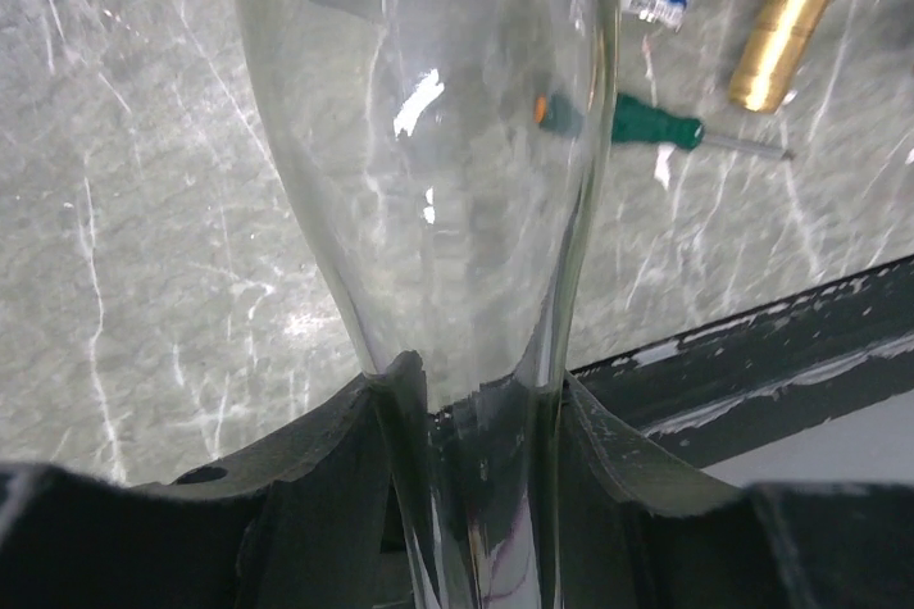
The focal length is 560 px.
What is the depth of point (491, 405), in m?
0.129
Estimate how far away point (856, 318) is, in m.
0.404
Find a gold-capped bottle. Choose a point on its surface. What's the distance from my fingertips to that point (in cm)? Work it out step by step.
Where the fingertips would meet: pixel (475, 376), depth: about 14.9 cm
Gold-capped bottle: pixel (758, 64), depth: about 28.4 cm
Ahead = object depth - fingertip depth = 28.4 - 14.9 = 13.5 cm
Right of the fingertips: about 14.0 cm
Down from the fingertips: about -14.5 cm
Distance = sqrt(ahead^2 + right^2 + down^2) = sqrt(13.5^2 + 14.0^2 + (-14.5)^2) = 24.3 cm
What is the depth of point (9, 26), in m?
0.250
